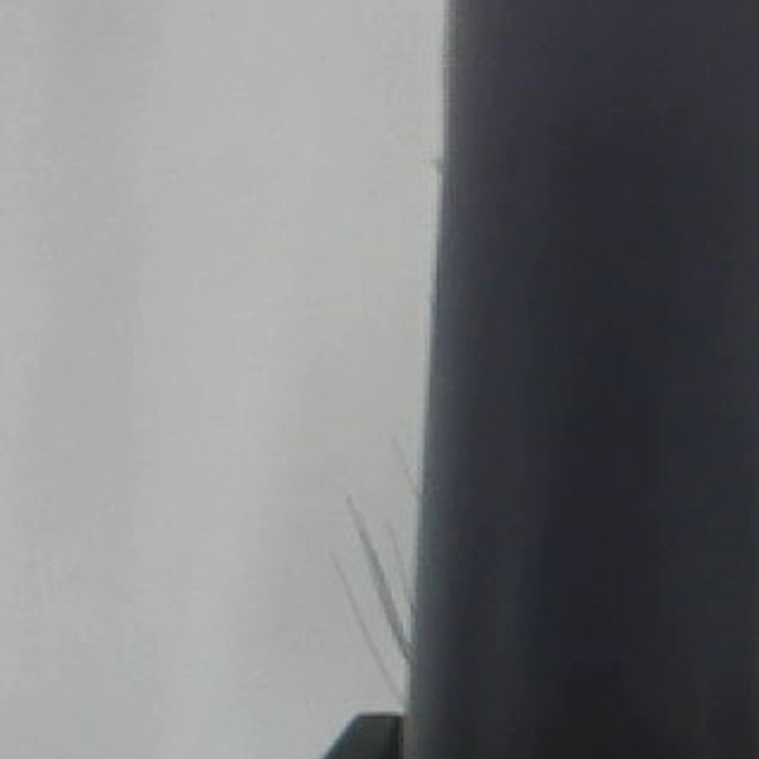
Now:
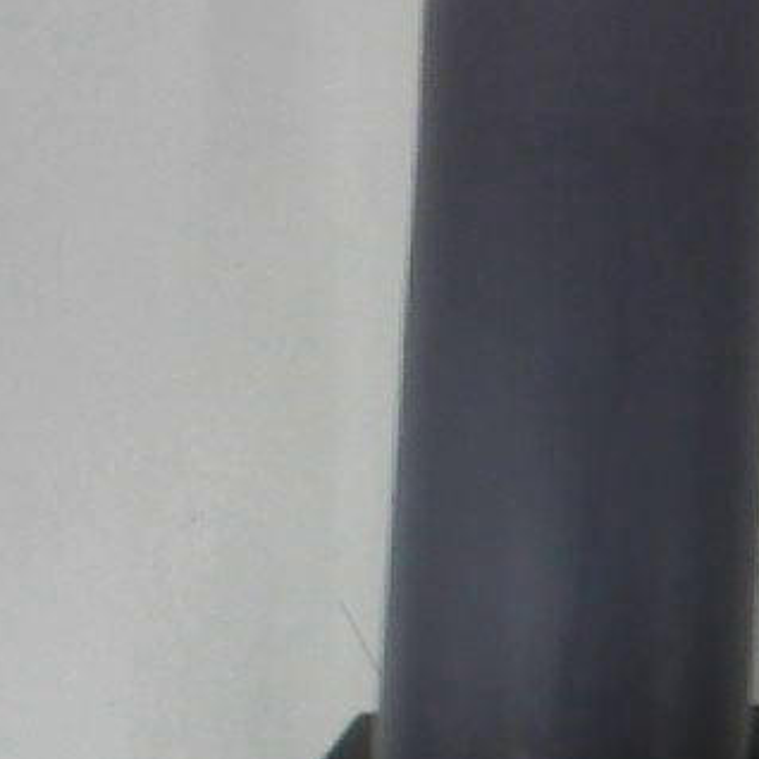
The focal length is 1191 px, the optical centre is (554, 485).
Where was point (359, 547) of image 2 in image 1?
[240, 620]
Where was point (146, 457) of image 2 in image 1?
[47, 510]
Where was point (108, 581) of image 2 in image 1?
out of view
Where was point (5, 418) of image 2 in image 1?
out of view
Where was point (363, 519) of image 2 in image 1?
[248, 594]
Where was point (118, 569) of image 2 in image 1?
[1, 611]
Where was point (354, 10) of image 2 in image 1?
[312, 135]
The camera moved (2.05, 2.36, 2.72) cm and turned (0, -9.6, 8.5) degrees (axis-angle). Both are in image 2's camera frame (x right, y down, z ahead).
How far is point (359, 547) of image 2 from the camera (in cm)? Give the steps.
In image 1: (240, 620)
Lens distortion: small
Corrected for the turn = (240, 620) rotated by (0, 9.6, -8.5) degrees = (468, 645)
Shift in x = 468 - 359 = 109 px
Pixels from centre = 468 - 554 = -86 px
Depth = (focal length × move right - pixels from centre × move ahead) / shift = (1191 × 2.05 - (-86) × 2.72) / 109 = (2441.55 - (-233.92)) / 109 = 2675.47 / 109 = 24.5 cm
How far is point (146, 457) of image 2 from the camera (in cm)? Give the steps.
In image 1: (47, 510)
Lens distortion: small
Corrected for the turn = (47, 510) rotated by (0, 9.6, -8.5) degrees = (277, 565)
Shift in x = 277 - 146 = 131 px
Pixels from centre = 277 - 554 = -277 px
Depth = (focal length × move right - pixels from centre × move ahead) / shift = (1191 × 2.05 - (-277) × 2.72) / 131 = (2441.55 - (-753.44)) / 131 = 3194.99 / 131 = 24.4 cm
